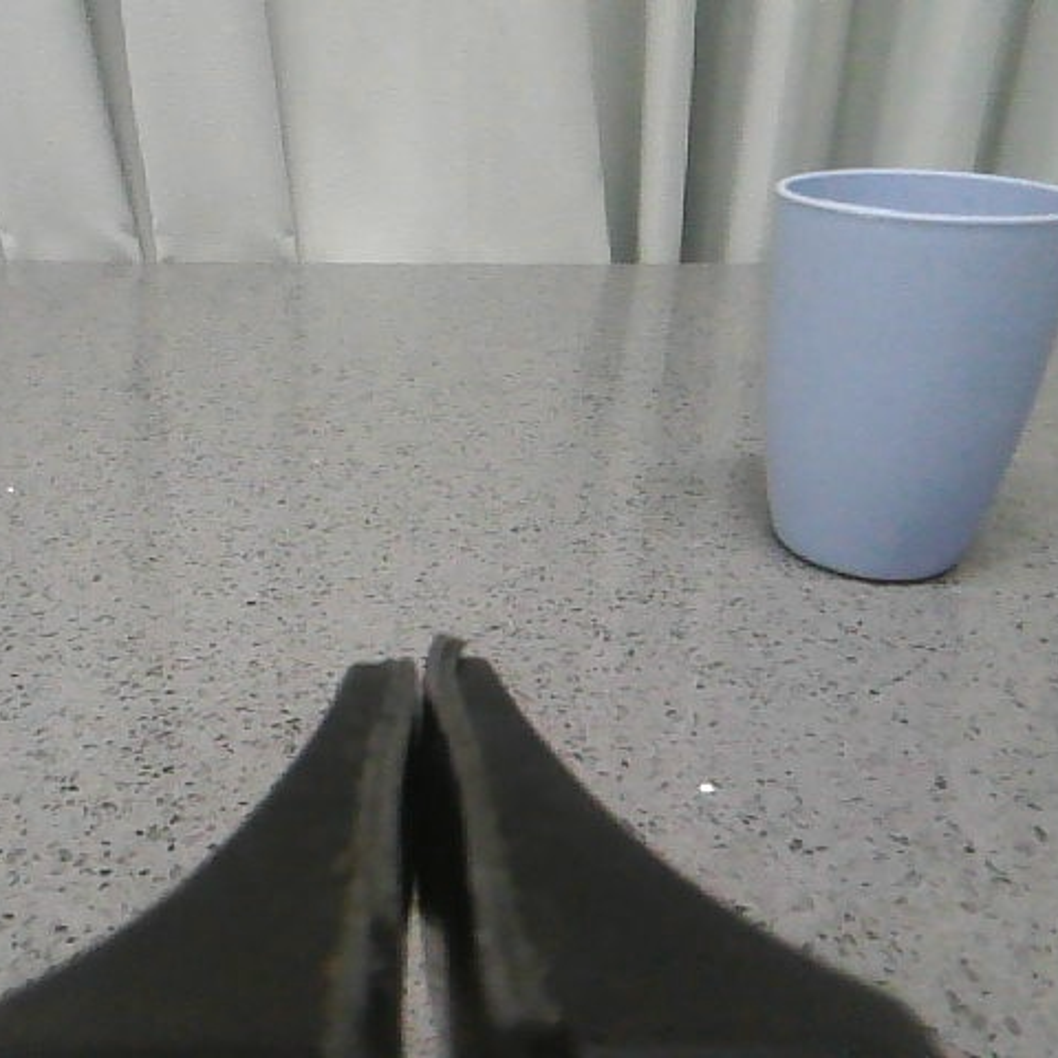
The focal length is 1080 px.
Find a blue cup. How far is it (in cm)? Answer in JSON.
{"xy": [920, 371], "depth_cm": 27.2}
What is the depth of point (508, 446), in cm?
40.5
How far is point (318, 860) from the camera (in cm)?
7.4
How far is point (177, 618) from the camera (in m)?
0.292
